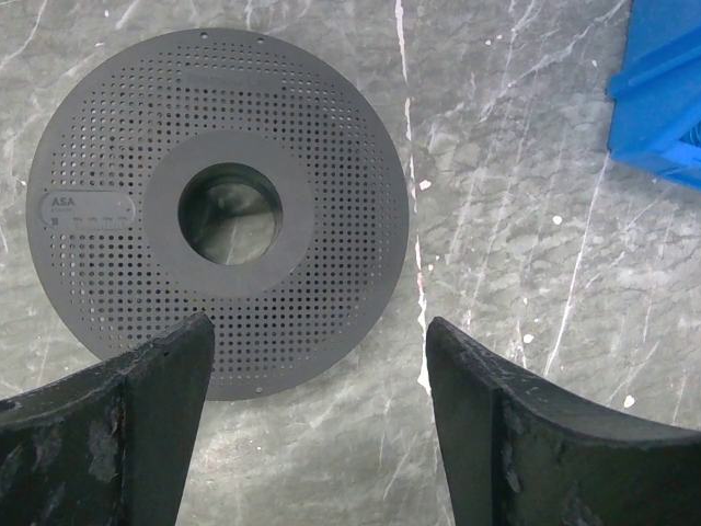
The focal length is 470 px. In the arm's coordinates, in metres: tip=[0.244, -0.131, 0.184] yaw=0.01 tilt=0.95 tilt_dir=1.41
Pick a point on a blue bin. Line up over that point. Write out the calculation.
Blue bin: at (696, 38)
Spot straight below the gripper: (280, 306)
Error right in the image ~ 0.262 m
Error up in the image ~ 0.171 m
Image right, in the arm's axes = (cos(yaw), sin(yaw)) = (cos(0.01), sin(0.01)) = (1.000, 0.010)
Image up, in the arm's axes = (-sin(yaw), cos(yaw)) = (-0.010, 1.000)
Move = error right * image right + error up * image up = 0.262 * (1.000, 0.010) + 0.171 * (-0.010, 1.000) = (0.260, 0.174) m
Goal = tip + move = (0.244, -0.131) + (0.260, 0.174) = (0.504, 0.043) m
Length of the move = sqrt(0.260**2 + 0.174**2) = 0.313 m
Lined up before the move (within 0.02 m)? 0.313 >= 0.02, so no
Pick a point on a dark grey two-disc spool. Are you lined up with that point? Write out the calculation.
Dark grey two-disc spool: at (211, 109)
Spot straight below the gripper: (280, 306)
Error right in the image ~ -0.039 m
Error up in the image ~ 0.104 m
Image right, in the arm's axes = (cos(yaw), sin(yaw)) = (cos(0.01), sin(0.01)) = (1.000, 0.010)
Image up, in the arm's axes = (-sin(yaw), cos(yaw)) = (-0.010, 1.000)
Move = error right * image right + error up * image up = -0.039 * (1.000, 0.010) + 0.104 * (-0.010, 1.000) = (-0.040, 0.104) m
Goal = tip + move = (0.244, -0.131) + (-0.040, 0.104) = (0.204, -0.027) m
Length of the move = sqrt((-0.040)**2 + 0.104**2) = 0.111 m
Lined up (within 0.02 m)? 0.111 >= 0.02, so no
